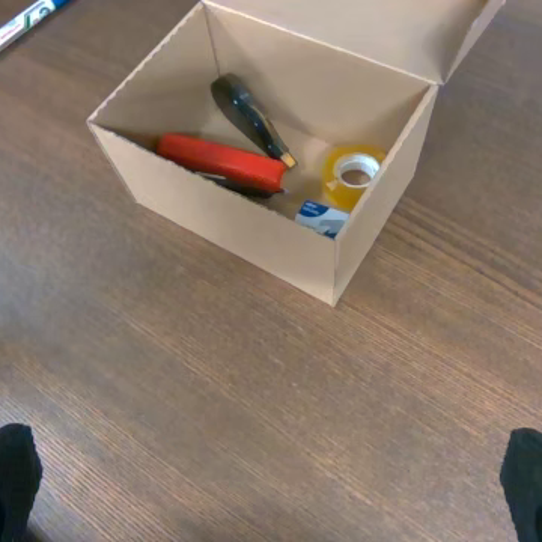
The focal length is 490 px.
> What planar move lines the claw up with the tan flap lid, no forward motion?
A: left 9.9 cm, then down 7.9 cm B: left 9.9 cm, then up 7.9 cm C: right 9.9 cm, then up 7.9 cm D: right 9.9 cm, then down 7.9 cm
C
> Give the distance from the end effector fingertips to the yellow tape roll.
A: 23.0 cm B: 48.2 cm C: 33.3 cm D: 69.8 cm
C
> Given the gripper's current pointing direction, how far ahead of the fingertips is the tan flap lid?
A: 7.3 cm B: 30.7 cm C: 15.0 cm
B
